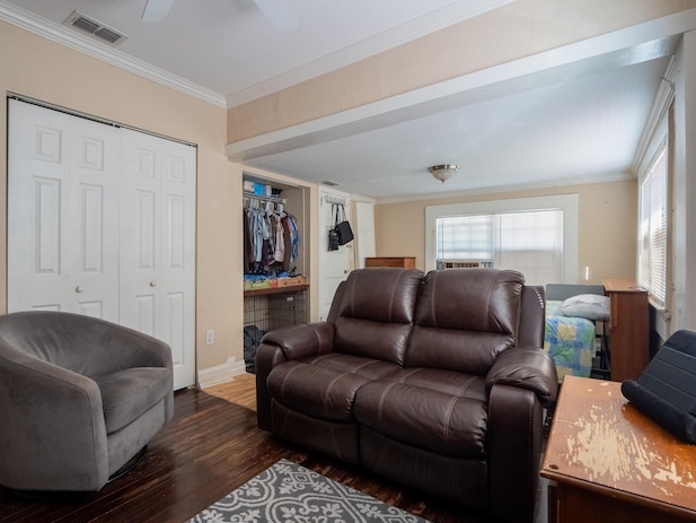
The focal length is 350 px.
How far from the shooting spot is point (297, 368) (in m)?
2.07

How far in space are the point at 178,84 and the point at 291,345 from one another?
2.33 metres

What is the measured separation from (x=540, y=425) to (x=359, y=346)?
1185mm

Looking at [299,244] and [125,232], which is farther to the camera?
[299,244]

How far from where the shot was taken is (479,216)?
5.53 meters

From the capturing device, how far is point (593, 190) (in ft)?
15.1

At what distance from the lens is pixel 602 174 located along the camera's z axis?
176 inches

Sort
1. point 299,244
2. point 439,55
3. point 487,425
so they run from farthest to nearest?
point 299,244 → point 439,55 → point 487,425

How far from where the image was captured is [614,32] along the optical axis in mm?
1602

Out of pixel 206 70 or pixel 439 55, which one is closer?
pixel 439 55

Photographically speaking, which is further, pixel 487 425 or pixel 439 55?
pixel 439 55

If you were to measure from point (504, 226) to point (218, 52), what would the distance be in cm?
445

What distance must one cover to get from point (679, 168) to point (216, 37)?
2.64m

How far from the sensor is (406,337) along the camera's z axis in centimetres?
232

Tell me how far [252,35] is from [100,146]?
51.9 inches

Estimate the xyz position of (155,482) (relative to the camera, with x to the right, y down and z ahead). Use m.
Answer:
(-0.98, 1.13, 1.76)

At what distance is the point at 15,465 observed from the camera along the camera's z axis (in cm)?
156

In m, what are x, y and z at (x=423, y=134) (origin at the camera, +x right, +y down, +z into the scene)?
(0.66, -1.11, 3.09)

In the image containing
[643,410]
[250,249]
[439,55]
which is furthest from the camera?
[250,249]

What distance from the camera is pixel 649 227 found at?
329cm

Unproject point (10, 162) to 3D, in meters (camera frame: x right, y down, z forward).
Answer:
(-2.00, -0.59, 2.06)

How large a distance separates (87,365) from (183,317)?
95cm

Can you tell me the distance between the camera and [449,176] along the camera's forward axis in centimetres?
421
